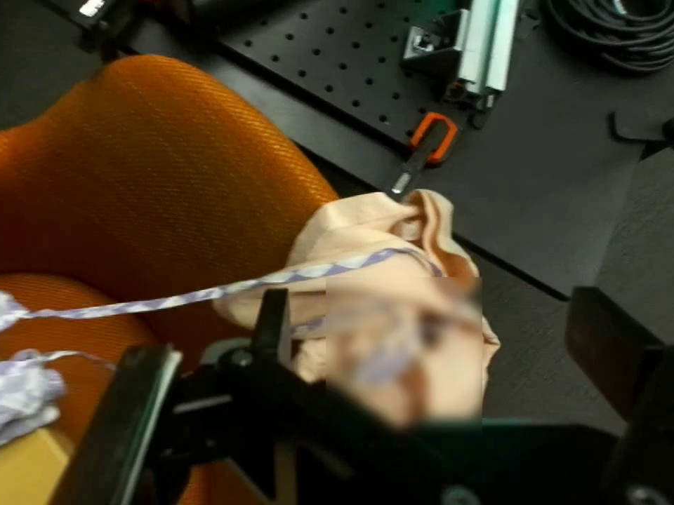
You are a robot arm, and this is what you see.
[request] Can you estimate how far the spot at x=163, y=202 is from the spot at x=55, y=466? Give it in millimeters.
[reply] 219 mm
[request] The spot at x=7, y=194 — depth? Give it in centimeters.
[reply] 51.2 cm
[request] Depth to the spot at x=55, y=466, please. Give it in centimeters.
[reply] 34.0 cm
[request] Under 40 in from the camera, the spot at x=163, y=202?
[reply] yep
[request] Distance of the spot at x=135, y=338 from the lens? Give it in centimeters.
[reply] 66.7 cm
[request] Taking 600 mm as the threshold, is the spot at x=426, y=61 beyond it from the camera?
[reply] nope
